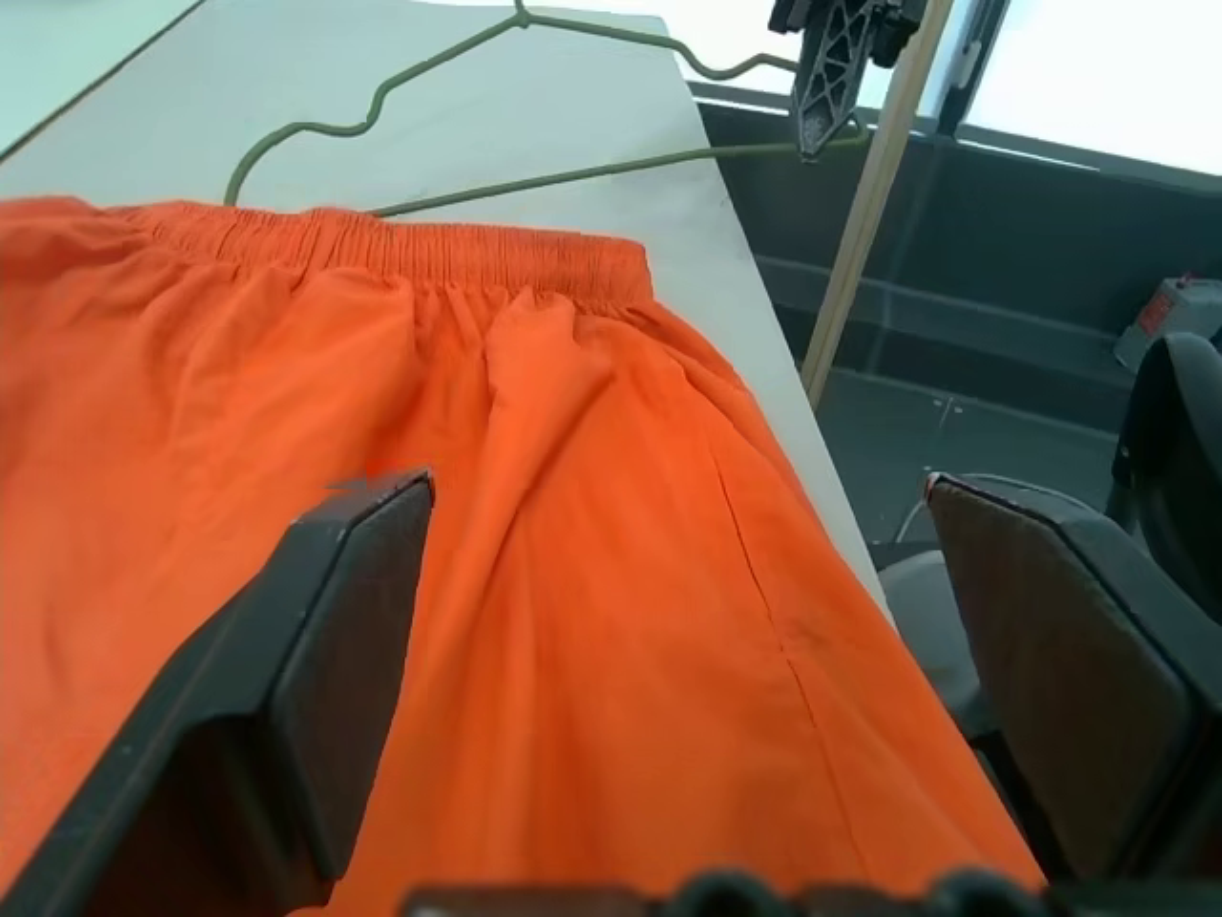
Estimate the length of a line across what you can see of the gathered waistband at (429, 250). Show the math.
True span ≈ 20.8 cm
Edge pixels: (129, 223), (648, 271)
Span in pixels = √((648 − 129)² + (271 − 223)²) = 521 px
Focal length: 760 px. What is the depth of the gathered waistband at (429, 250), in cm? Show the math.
Depth = focal length × true span ÷ span in pixels = 760 × 20.8 ÷ 521 = 30.3 cm
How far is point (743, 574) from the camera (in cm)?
20.9
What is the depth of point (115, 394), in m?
0.246
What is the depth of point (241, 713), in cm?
5.8
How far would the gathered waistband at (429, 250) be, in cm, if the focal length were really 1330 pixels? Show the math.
Depth = focal length × true span ÷ span in pixels = 1330 × 20.8 ÷ 521 = 53.1 cm
